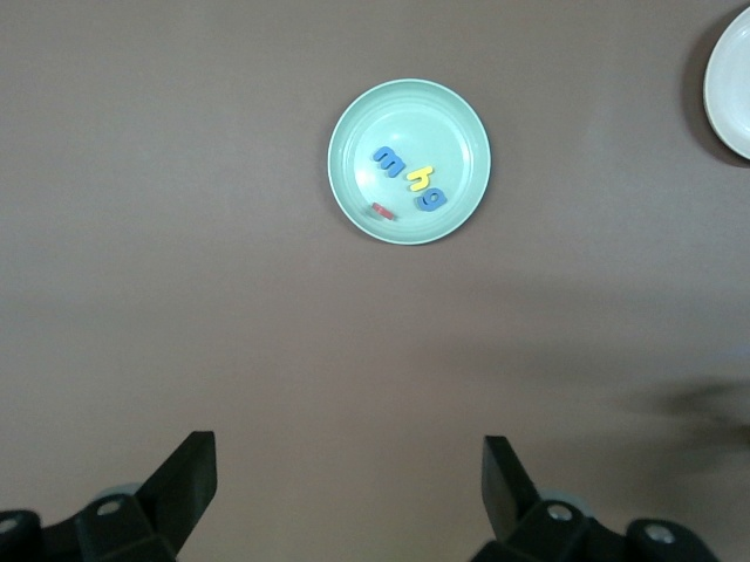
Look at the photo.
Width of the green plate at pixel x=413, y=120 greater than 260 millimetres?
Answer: nope
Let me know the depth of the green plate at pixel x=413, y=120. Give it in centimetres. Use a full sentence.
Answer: From where the picture was taken, the green plate at pixel x=413, y=120 is about 57.0 centimetres away.
